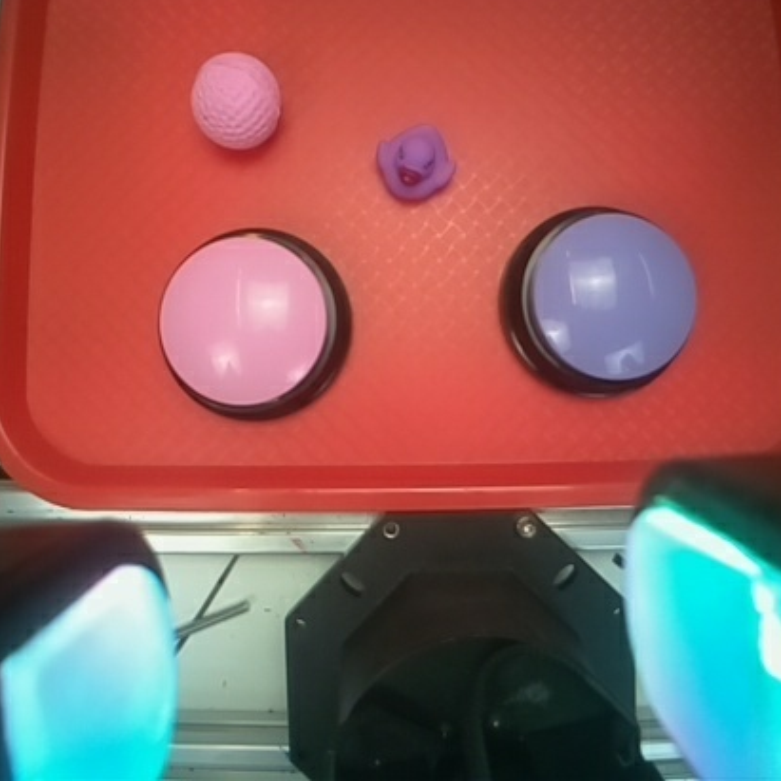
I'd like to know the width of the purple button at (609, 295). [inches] 2.9in
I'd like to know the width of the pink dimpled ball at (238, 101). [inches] 1.5in
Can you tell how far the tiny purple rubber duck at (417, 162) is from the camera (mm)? 269mm
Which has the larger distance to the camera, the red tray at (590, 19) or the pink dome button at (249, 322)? The red tray
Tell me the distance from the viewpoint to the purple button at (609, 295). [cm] 25.8cm
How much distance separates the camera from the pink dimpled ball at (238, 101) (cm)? 26.7cm
